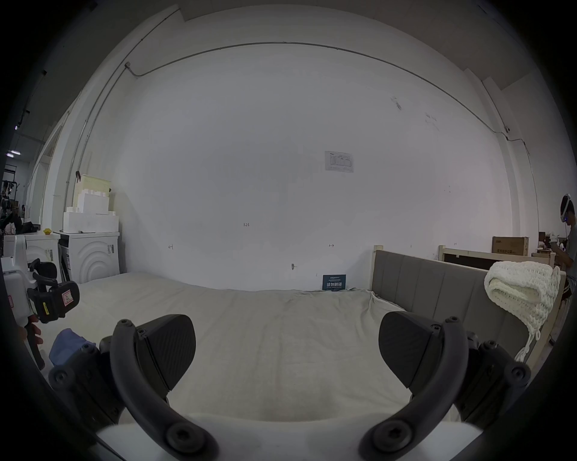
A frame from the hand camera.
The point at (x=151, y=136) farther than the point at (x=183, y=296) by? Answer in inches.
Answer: 11.8 in.
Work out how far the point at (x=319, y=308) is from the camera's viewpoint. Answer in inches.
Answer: 33.0 in.
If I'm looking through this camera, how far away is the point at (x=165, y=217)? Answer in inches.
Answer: 45.8 in.
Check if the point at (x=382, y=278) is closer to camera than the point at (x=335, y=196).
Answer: Yes.
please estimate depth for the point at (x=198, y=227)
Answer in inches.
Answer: 46.1 in.
